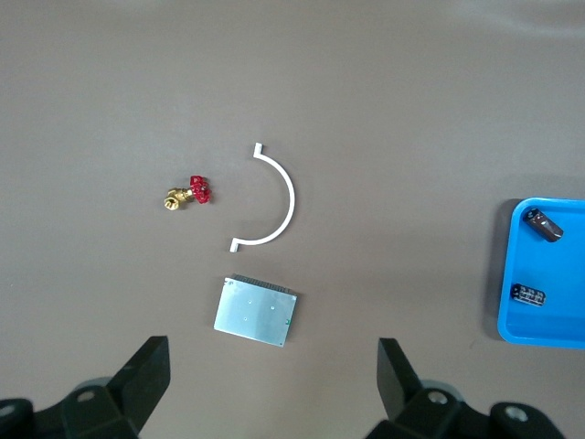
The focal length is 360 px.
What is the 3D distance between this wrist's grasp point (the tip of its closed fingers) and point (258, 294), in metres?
0.47

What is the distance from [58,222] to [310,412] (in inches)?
23.56

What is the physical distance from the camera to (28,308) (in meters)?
0.67

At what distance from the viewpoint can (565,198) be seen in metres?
0.63

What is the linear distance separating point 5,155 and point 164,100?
0.31 m

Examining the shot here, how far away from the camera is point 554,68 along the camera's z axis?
23.95 inches

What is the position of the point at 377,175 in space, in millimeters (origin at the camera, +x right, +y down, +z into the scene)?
(148, -86, 635)

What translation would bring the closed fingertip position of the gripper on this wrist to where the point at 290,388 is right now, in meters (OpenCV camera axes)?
(0.000, 0.255, 0.514)

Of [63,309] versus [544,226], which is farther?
[63,309]

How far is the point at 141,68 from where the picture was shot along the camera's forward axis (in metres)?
0.62

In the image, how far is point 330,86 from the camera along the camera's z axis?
621mm

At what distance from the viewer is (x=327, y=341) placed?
0.67 metres

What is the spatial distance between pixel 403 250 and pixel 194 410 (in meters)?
0.51

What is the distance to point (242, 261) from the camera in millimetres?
656

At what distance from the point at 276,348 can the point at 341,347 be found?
123mm

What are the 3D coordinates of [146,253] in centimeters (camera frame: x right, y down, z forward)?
(-27.8, 5.7, 65.9)

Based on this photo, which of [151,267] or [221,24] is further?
[151,267]

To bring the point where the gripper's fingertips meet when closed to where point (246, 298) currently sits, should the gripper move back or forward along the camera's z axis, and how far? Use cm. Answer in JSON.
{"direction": "forward", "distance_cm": 46.3}

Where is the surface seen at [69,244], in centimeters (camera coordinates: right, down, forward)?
(-42.4, 4.0, 66.0)

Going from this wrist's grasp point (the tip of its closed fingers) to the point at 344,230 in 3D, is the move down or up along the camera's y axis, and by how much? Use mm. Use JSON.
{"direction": "up", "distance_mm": 49}

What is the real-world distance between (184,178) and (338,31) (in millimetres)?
376

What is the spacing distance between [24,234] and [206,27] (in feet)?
1.67

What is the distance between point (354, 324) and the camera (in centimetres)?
66.3

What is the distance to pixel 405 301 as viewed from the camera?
65.6 cm

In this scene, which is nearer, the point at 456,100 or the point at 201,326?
the point at 456,100
